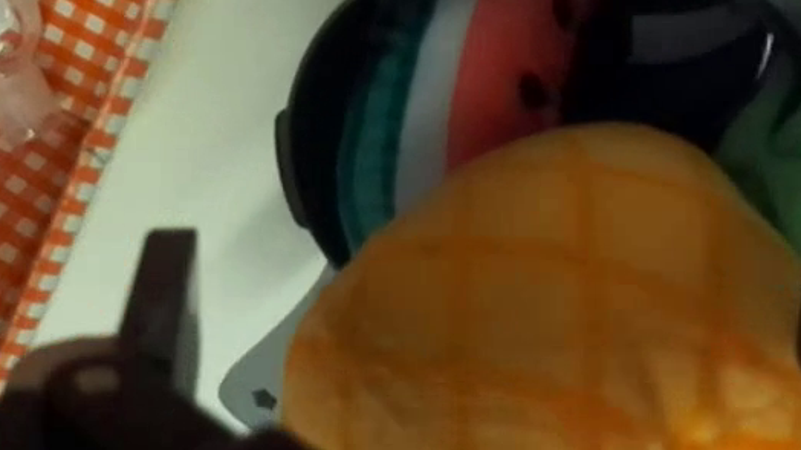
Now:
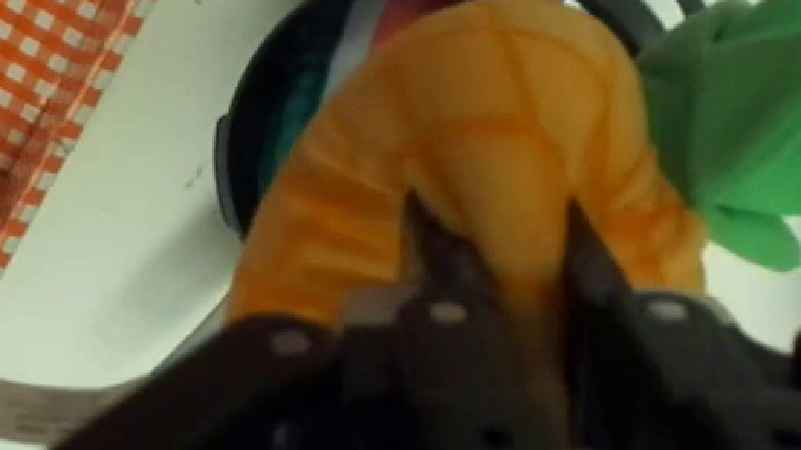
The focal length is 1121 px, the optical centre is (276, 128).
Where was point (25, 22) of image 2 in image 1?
out of view
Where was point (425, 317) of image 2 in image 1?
on the gripper
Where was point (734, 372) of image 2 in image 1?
on the gripper
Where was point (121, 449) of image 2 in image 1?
on the gripper
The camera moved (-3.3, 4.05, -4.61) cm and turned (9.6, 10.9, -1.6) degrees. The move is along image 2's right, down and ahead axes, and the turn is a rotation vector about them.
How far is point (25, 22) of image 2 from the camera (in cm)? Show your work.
Same point in image 1: out of view, so can't triangulate
Depth ≈ 36.5 cm
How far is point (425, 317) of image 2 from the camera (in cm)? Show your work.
Same point in image 1: it moves with the camera, so can't triangulate
Depth ≈ 12.7 cm
